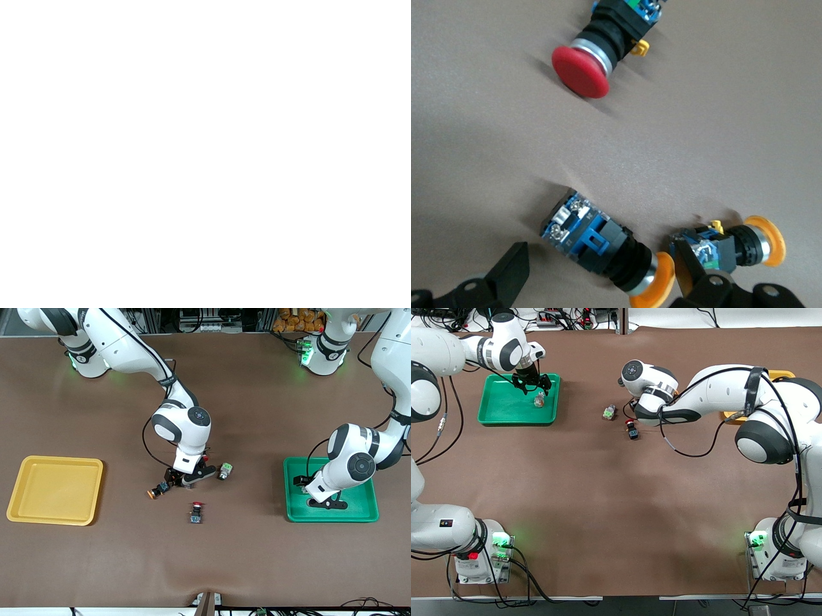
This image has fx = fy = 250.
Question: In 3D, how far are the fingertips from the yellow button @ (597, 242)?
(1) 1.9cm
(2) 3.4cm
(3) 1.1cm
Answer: (2) 3.4cm

